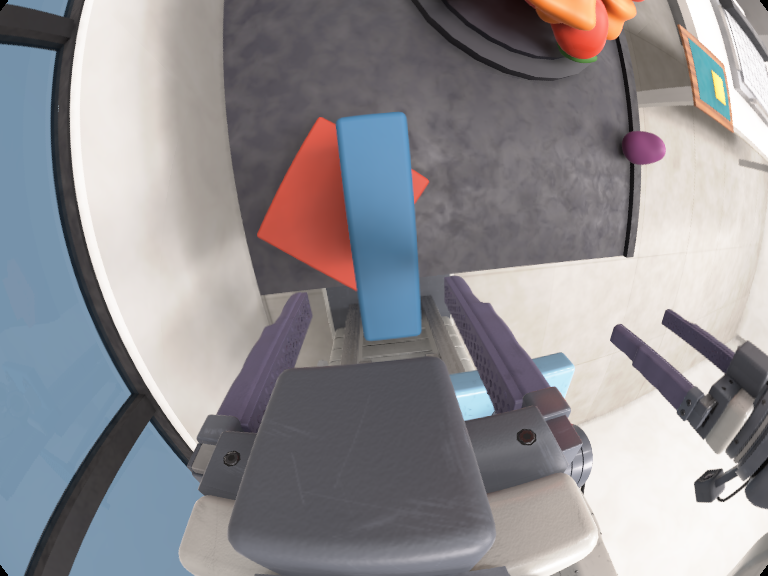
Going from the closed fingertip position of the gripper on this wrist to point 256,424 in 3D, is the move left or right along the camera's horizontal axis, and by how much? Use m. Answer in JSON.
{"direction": "left", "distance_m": 0.037}

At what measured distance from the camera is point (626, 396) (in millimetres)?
2011

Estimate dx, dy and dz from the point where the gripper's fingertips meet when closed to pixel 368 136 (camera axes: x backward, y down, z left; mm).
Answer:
(-7, -109, 6)

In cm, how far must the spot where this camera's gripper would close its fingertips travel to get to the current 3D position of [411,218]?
6.8

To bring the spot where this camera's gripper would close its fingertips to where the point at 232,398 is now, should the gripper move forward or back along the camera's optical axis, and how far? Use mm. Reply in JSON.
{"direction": "back", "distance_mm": 84}

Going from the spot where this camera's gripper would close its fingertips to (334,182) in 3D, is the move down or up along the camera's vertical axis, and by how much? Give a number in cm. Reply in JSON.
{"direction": "up", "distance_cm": 16.6}

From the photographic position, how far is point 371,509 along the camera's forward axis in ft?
0.081

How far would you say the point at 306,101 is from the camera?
40.4 centimetres

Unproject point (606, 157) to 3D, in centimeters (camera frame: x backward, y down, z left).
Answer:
(-44.8, -28.8, -49.1)

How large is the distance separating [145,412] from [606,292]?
7.840 feet

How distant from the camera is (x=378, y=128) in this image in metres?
0.174

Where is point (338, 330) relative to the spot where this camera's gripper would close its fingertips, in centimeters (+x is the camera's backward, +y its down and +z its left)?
(-105.7, 18.0, 19.4)

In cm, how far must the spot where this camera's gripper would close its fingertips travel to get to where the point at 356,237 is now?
5.7

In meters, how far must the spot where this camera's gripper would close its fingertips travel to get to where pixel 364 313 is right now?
0.063

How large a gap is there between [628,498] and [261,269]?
2853 mm

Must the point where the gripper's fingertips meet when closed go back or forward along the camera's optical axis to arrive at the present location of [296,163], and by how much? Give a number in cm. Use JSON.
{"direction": "forward", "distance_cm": 22.5}

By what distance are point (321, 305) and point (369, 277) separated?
4.158 ft

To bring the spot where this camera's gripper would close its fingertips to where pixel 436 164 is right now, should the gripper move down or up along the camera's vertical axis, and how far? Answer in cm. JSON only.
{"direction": "up", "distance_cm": 22.0}

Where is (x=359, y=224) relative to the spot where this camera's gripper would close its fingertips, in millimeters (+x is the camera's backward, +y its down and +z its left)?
(-32, -51, 13)

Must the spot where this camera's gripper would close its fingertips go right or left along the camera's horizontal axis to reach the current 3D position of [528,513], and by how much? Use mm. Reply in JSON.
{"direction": "right", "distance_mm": 30}
